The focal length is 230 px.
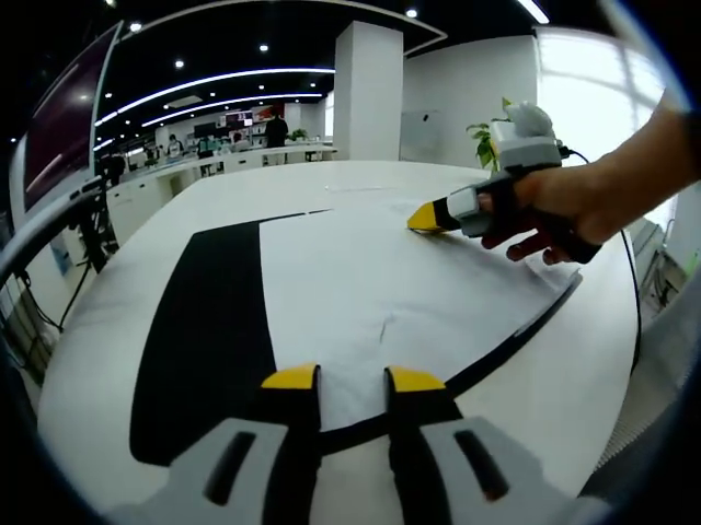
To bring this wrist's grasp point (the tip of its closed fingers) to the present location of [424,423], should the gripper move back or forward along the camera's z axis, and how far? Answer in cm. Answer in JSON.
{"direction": "back", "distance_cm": 5.8}

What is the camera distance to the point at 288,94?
5.236 metres

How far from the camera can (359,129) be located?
2494 mm

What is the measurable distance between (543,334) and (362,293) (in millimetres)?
163

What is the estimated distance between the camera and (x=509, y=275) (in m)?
0.193

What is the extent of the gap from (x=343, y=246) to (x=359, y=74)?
2914mm

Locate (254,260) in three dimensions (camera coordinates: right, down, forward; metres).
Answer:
(-0.103, -0.002, 0.227)

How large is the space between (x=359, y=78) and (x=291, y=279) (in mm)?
2953

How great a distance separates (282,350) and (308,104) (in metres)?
7.635

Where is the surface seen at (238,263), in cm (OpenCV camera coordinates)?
(-12.2, 0.1, 22.4)

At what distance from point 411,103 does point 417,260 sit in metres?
4.063

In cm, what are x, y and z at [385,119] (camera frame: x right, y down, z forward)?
(41.1, -183.9, 254.4)

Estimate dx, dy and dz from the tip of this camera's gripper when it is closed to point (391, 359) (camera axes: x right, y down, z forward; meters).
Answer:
(0.019, -0.001, 0.011)

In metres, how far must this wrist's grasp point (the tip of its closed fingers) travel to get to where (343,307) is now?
0.059

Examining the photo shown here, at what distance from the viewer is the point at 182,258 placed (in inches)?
9.04

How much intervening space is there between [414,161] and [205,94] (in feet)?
18.361

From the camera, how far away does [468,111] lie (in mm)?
2239

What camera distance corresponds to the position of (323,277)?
20.1 centimetres

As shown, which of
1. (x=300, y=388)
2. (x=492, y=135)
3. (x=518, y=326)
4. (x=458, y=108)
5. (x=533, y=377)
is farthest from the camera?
(x=458, y=108)

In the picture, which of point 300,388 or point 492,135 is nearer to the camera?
point 300,388

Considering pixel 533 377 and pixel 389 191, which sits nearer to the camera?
pixel 533 377

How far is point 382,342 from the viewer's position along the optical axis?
0.455 ft

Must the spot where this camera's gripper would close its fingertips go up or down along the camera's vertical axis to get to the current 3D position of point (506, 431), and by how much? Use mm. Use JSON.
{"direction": "down", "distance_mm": 35}

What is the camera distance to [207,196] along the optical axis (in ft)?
1.653

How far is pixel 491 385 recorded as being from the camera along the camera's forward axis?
0.109 metres

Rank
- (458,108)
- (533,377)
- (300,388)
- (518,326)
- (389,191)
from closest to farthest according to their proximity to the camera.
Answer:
1. (300,388)
2. (533,377)
3. (518,326)
4. (389,191)
5. (458,108)

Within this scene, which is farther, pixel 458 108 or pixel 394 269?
pixel 458 108
